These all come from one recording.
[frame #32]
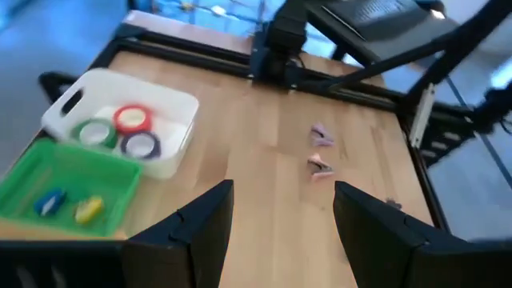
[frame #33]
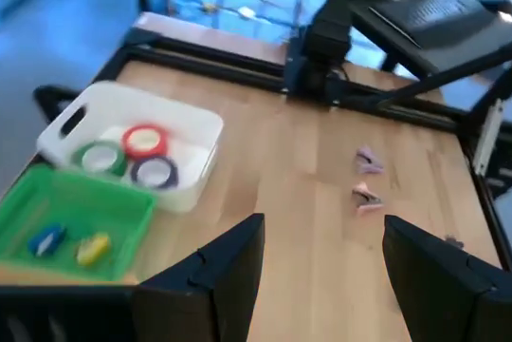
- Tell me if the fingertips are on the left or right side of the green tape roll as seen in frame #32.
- right
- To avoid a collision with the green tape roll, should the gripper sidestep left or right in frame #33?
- right
